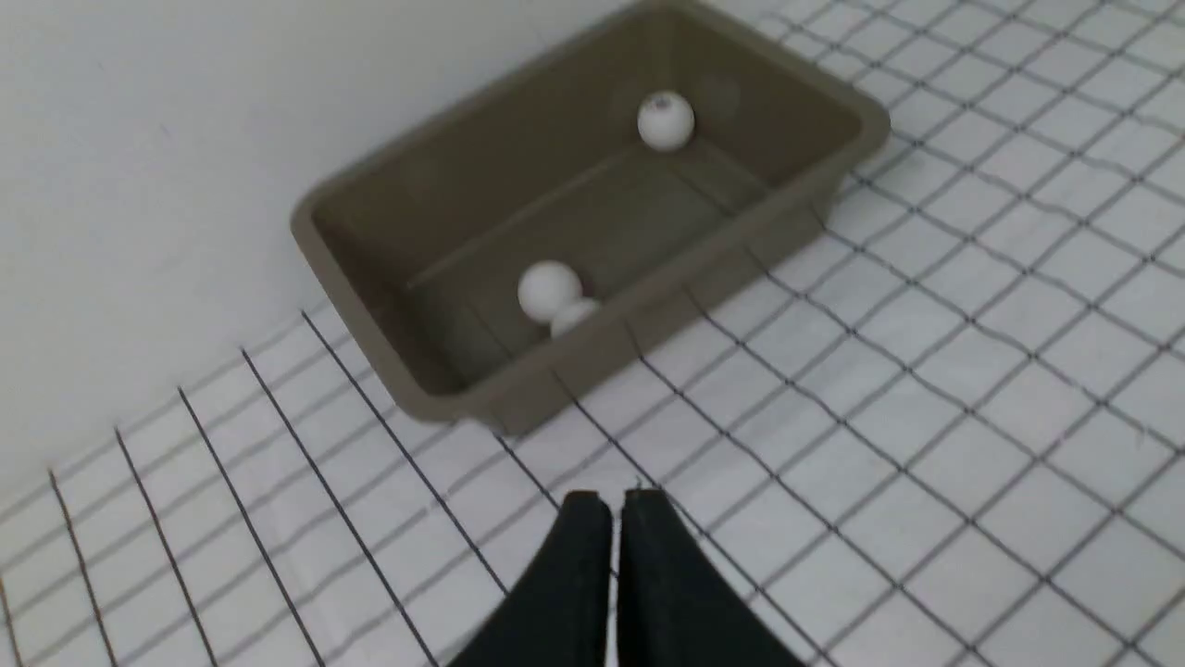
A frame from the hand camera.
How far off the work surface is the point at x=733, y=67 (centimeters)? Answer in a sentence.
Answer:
Its height is 6.7 cm.
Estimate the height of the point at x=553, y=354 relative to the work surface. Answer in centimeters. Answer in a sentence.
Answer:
Its height is 8.3 cm.
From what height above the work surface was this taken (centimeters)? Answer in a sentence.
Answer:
The camera is at 40.8 cm.
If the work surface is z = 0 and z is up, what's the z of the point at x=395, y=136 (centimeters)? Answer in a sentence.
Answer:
It's 10.7 cm up.
